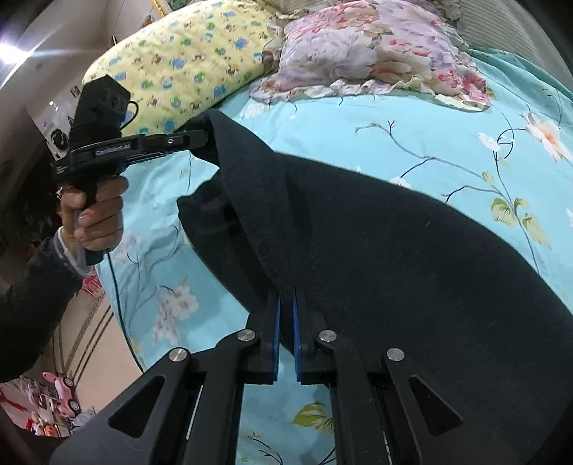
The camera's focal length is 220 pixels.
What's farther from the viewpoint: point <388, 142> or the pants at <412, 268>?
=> Point <388, 142>.
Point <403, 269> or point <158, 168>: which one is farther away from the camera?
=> Point <158, 168>.
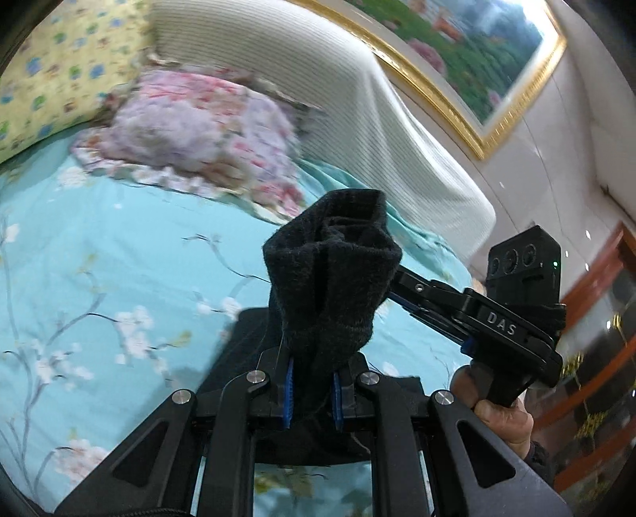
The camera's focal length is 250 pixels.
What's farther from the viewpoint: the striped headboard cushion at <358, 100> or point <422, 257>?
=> Point <422, 257>.
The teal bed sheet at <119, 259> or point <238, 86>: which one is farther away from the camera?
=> Point <238, 86>.
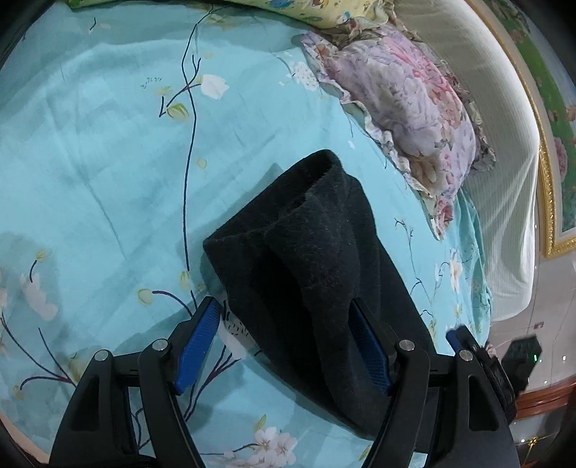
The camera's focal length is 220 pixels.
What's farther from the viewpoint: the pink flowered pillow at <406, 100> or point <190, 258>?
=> The pink flowered pillow at <406, 100>.
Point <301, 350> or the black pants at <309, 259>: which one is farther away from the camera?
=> Point <301, 350>.
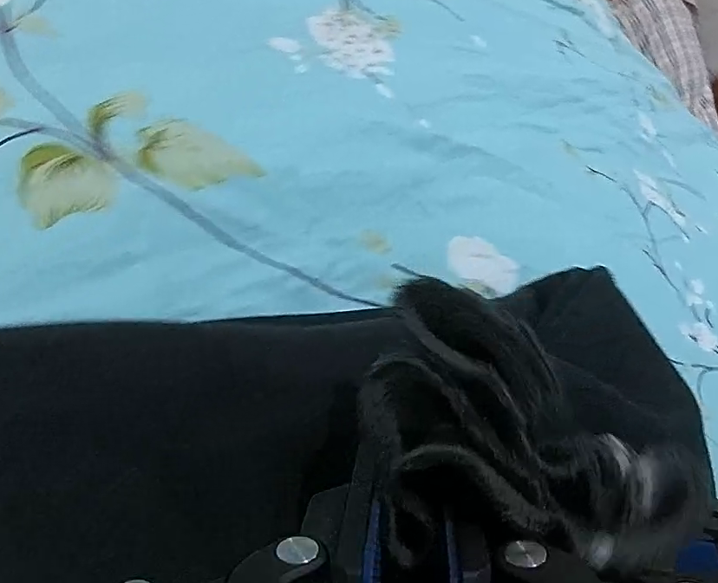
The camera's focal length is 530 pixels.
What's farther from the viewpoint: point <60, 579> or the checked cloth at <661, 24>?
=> The checked cloth at <661, 24>.
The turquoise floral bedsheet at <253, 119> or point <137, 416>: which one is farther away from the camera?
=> The turquoise floral bedsheet at <253, 119>.
